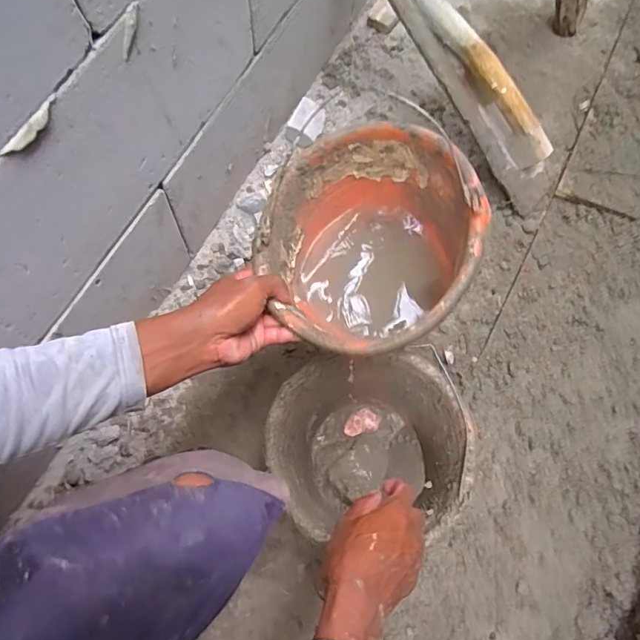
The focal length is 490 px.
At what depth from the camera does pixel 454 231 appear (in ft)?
1.882

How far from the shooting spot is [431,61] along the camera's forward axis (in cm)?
85.8

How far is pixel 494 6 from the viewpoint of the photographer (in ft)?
3.723

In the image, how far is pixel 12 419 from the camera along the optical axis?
378mm

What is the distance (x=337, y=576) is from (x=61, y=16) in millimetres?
514

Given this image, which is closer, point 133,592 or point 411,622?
point 133,592

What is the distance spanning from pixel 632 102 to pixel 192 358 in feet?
3.322

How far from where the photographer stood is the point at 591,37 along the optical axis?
3.559ft

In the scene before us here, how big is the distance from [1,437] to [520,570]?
65.9cm

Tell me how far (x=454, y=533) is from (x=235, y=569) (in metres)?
0.418

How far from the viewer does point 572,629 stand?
63.3cm

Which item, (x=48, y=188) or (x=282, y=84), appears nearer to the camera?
(x=48, y=188)

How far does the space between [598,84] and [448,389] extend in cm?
79.3

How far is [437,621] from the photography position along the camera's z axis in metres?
0.641

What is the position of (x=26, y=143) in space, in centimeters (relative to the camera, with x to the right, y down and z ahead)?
(-25.7, -15.1, 43.6)

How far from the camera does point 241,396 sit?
80.8 centimetres

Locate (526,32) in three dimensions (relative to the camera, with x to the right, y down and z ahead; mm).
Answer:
(442, -610, 1108)

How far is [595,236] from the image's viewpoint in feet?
2.896

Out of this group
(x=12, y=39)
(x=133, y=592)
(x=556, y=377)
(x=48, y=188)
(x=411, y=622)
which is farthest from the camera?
(x=556, y=377)

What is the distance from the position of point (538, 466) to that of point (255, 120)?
70.7cm

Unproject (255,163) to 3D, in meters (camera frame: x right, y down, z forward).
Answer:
(-0.118, -0.278, 0.907)

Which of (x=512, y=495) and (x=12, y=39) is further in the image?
(x=512, y=495)

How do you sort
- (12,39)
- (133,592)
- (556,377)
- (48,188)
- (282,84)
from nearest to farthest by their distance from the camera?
(133,592)
(12,39)
(48,188)
(556,377)
(282,84)
